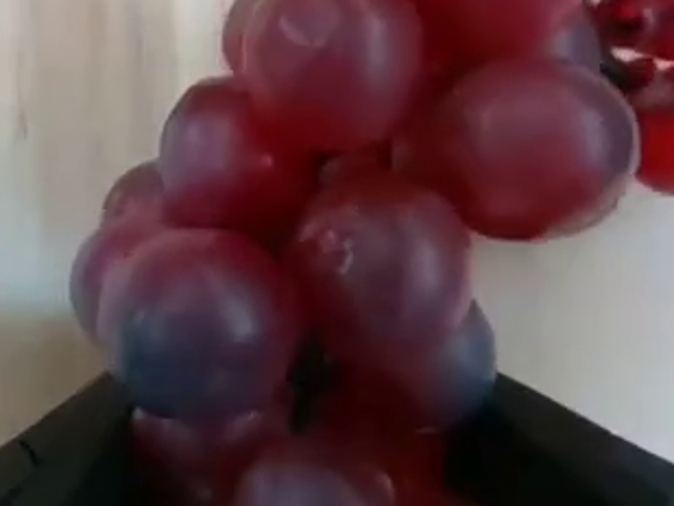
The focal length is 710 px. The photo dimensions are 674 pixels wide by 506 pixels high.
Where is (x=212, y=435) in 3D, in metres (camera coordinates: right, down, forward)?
(-0.014, 0.020, 0.075)

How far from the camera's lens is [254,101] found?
0.240 ft

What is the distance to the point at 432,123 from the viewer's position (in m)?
0.073

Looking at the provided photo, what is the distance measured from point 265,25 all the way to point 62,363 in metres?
0.064

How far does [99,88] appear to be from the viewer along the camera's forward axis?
0.106 metres

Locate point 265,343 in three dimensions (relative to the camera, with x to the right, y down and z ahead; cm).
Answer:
(-0.7, 0.9, 6.8)

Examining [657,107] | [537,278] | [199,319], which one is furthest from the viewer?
[537,278]

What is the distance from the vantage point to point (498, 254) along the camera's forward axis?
118 millimetres

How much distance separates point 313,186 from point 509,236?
0.068 ft

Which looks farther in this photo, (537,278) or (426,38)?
(537,278)

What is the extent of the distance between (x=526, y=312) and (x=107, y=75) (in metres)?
0.076

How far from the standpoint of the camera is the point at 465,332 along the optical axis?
7.9 cm

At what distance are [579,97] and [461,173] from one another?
0.013m

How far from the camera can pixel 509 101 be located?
0.070m

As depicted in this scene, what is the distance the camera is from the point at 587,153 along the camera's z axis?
70mm

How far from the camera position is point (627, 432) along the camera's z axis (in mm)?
121

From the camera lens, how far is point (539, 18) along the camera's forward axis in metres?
0.074

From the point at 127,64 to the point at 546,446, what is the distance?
0.079 metres

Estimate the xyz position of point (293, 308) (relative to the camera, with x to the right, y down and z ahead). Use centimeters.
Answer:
(-0.5, 0.6, 7.1)

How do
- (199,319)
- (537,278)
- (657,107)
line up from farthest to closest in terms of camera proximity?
(537,278), (657,107), (199,319)

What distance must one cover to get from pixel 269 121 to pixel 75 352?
0.056 meters

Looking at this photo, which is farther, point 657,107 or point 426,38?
point 657,107

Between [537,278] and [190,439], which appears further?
[537,278]
